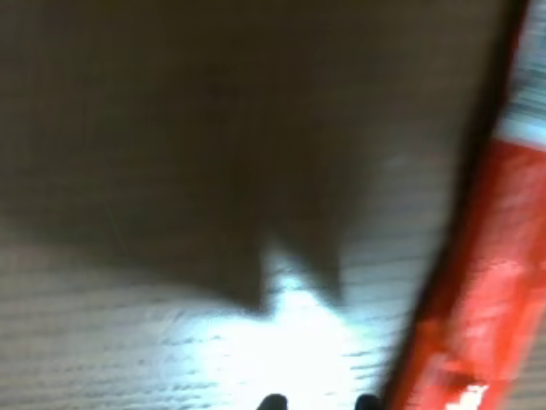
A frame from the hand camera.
So how far away from us is the spot at pixel (478, 47) in this picture?
Options: 4.4 centimetres | 9.6 centimetres
Answer: 9.6 centimetres
What depth would a depth sensor at the camera report for the spot at pixel (388, 158)?
Options: 2.8 centimetres | 5.3 centimetres | 10.2 centimetres | 19.7 centimetres
Answer: 10.2 centimetres
Length of the straight line joining the spot at pixel (478, 47) and the spot at pixel (201, 219)?
Options: 21.1 centimetres | 9.3 centimetres | 14.0 centimetres | 6.2 centimetres
Answer: 6.2 centimetres
Please tell me the depth of the spot at pixel (128, 214) as seen from the camera.
Options: 5.2 centimetres | 20.6 centimetres | 2.6 centimetres | 10.4 centimetres
Answer: 10.4 centimetres
